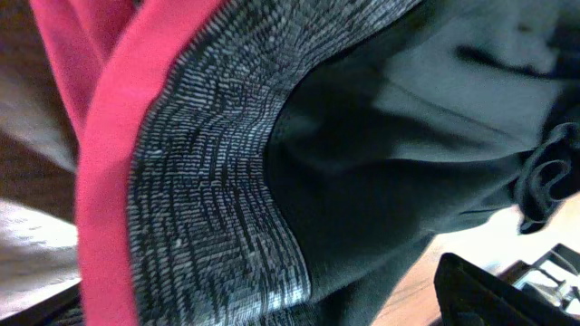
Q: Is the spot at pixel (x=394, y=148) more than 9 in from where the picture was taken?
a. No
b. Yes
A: a
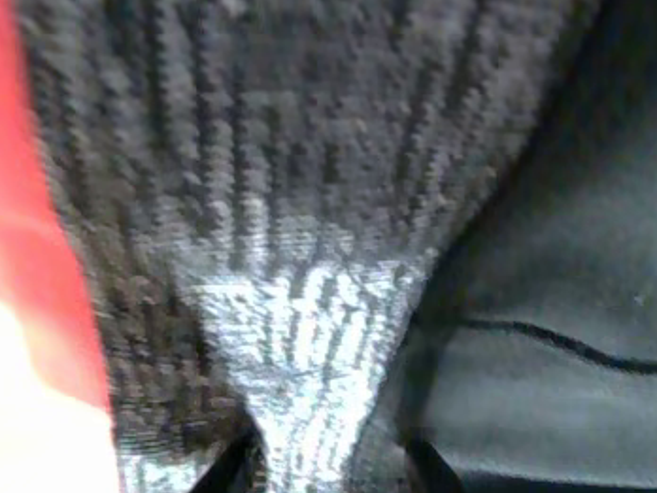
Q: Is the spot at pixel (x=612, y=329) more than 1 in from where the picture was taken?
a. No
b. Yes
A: b
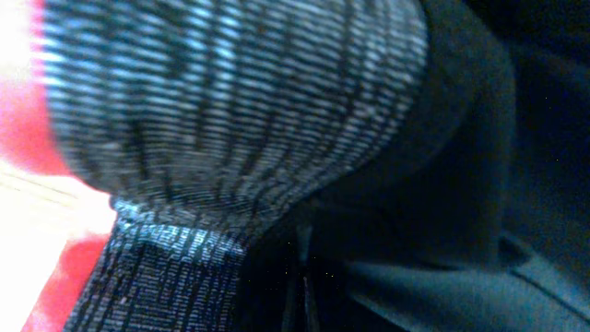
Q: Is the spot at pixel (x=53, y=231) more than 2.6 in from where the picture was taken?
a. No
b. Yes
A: b
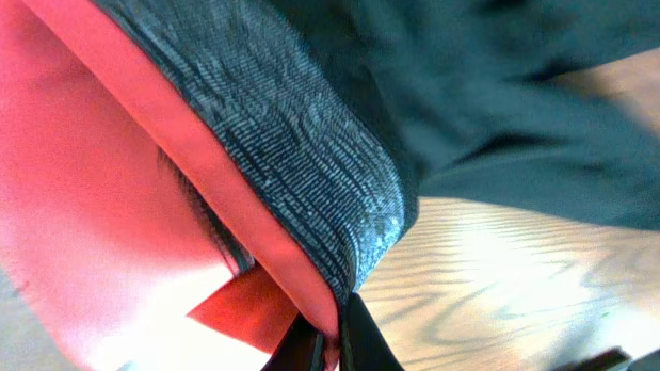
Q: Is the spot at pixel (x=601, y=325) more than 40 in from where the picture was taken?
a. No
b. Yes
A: a
